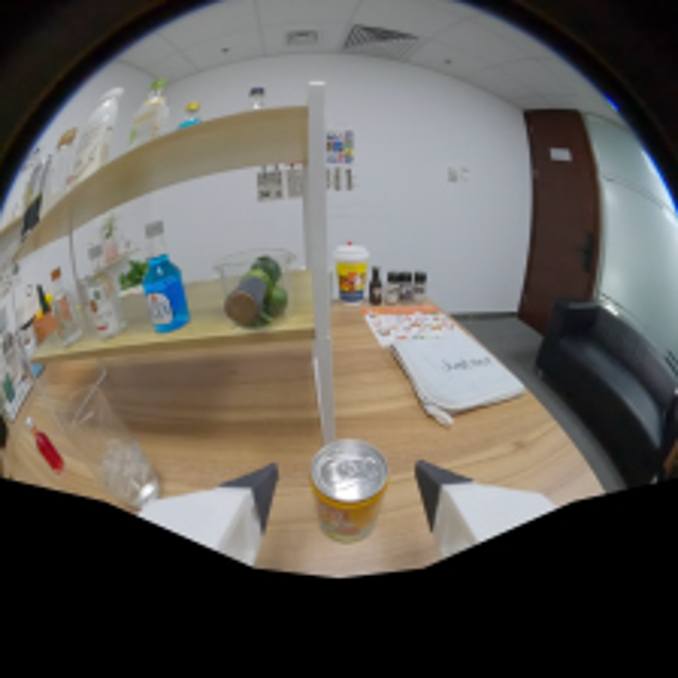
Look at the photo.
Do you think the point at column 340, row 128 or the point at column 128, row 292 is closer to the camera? Should be the point at column 128, row 292.
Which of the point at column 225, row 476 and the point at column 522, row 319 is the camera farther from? I think the point at column 522, row 319.
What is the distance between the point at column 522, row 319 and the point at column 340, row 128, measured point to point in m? It comes to 2.6 metres.
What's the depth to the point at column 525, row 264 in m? Approximately 2.2 metres.
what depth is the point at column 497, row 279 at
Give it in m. Maybe 2.3 metres.
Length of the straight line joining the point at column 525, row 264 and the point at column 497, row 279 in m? Approximately 0.4 metres.
